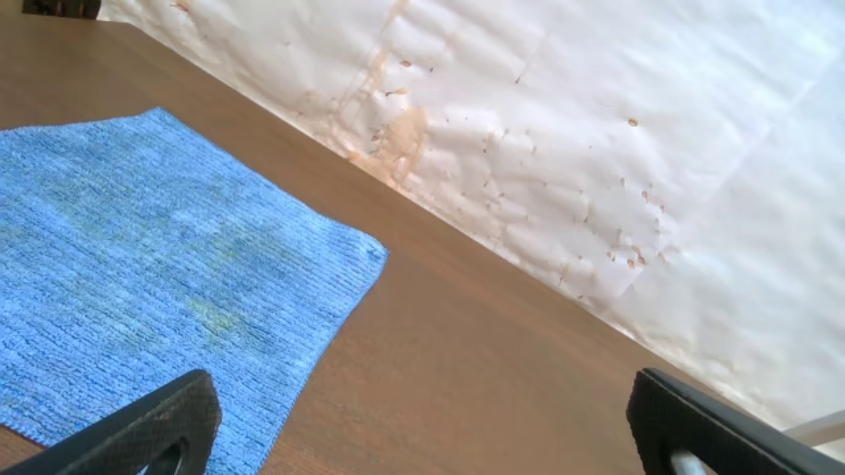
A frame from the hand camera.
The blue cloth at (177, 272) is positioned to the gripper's left.
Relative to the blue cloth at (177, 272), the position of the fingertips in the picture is lower.
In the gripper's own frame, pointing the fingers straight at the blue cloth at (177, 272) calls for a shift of 18.5 cm to the left and 8.7 cm down.
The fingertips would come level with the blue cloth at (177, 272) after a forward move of 18.5 cm.
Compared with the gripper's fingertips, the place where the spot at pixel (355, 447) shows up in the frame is lower.
